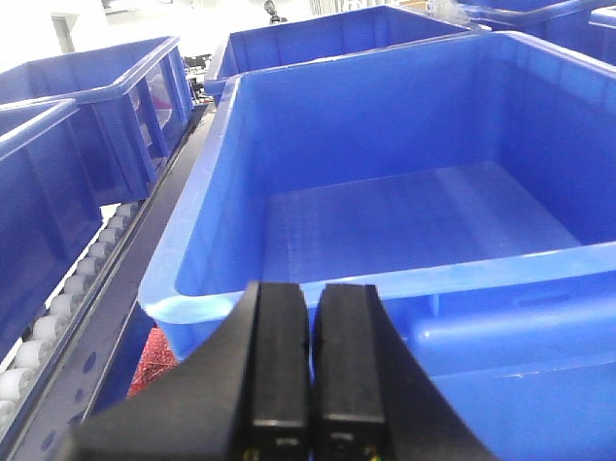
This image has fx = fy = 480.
the large empty blue bin @ (385, 231) camera depth: 51.6cm
Euclidean the large empty blue bin @ (385, 231)–the spot at pixel (405, 226): 2.3cm
the spot at pixel (537, 96) range from camera: 47.5cm
extra depth of the spot at pixel (405, 226) over the spot at pixel (199, 170): 19.0cm
camera-nearest of the spot at pixel (478, 125) and the spot at pixel (61, 91): the spot at pixel (478, 125)
